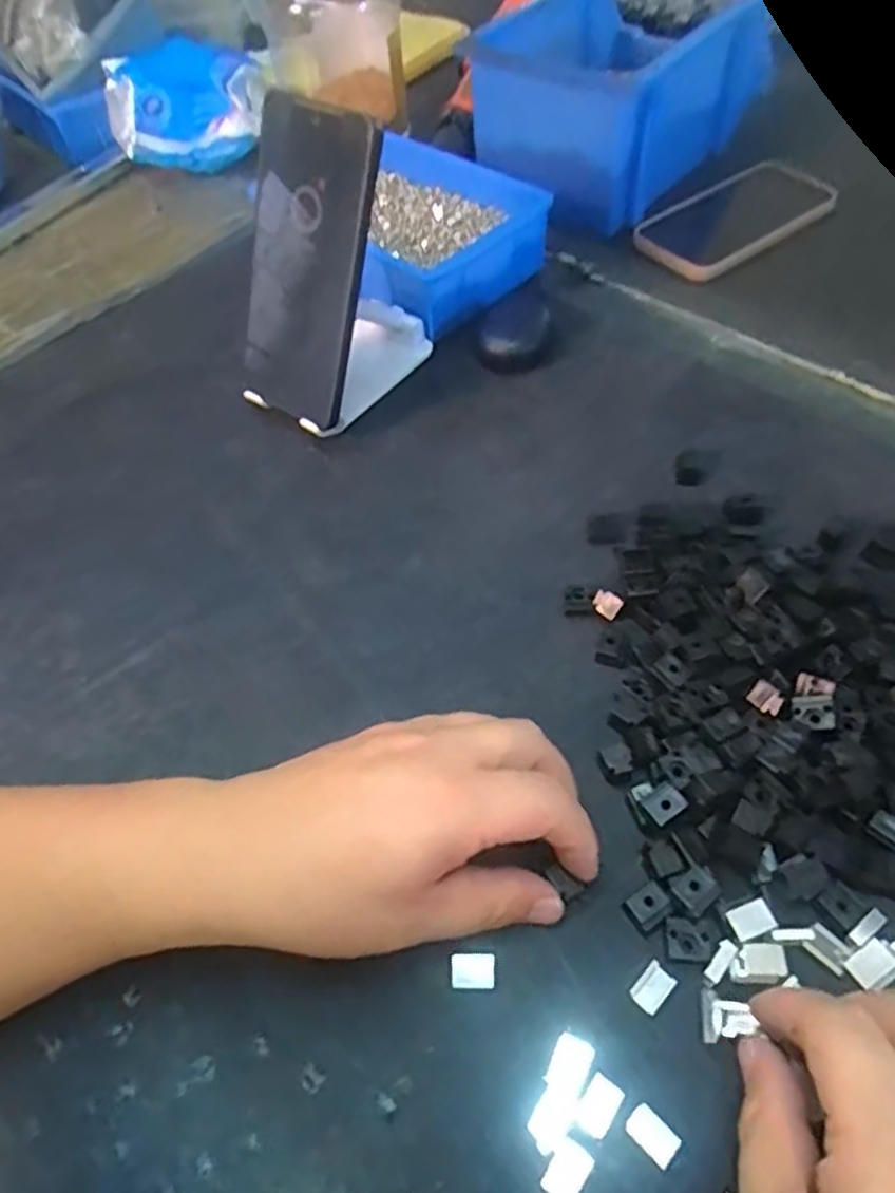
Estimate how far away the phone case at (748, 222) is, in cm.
57.9
